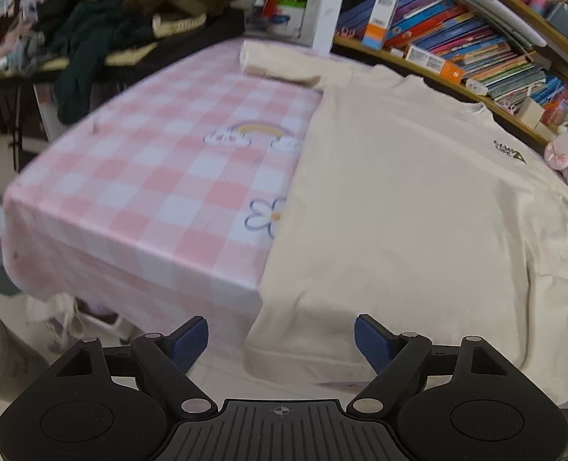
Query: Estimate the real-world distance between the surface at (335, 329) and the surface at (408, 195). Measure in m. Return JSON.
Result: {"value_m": 0.143}
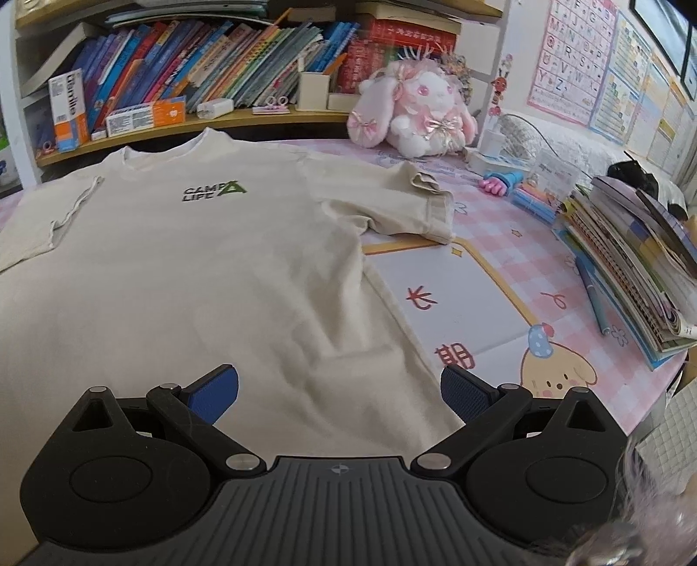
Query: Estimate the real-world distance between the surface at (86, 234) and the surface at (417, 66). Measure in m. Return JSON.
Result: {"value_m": 0.539}
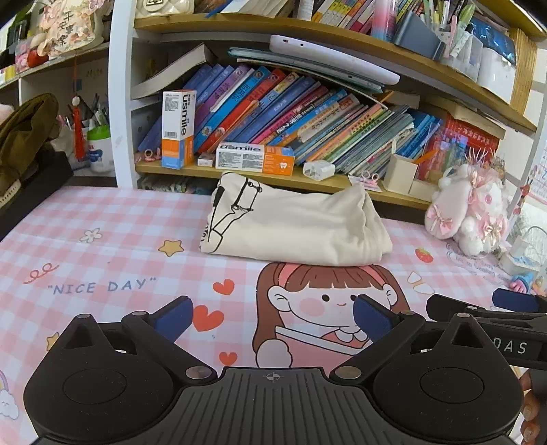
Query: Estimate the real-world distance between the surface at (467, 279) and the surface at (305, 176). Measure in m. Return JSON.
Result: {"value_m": 0.360}
